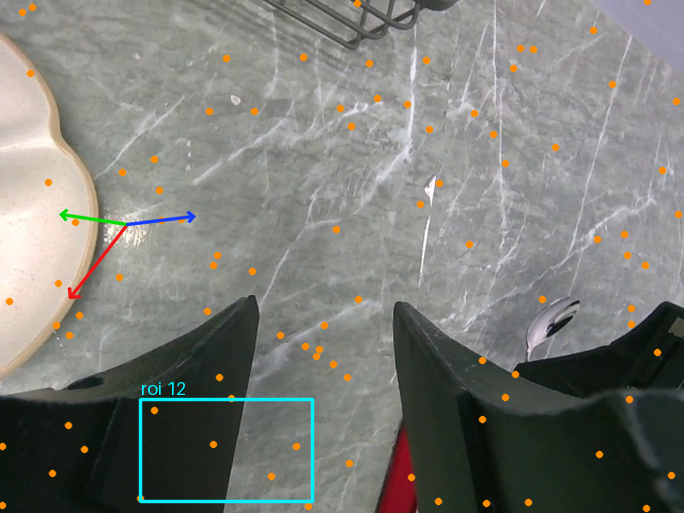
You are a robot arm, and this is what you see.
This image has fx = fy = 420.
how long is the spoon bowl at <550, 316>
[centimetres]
about 5.1 centimetres
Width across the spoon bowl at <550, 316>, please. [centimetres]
about 2.0 centimetres
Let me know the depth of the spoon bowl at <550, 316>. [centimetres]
about 32.0 centimetres
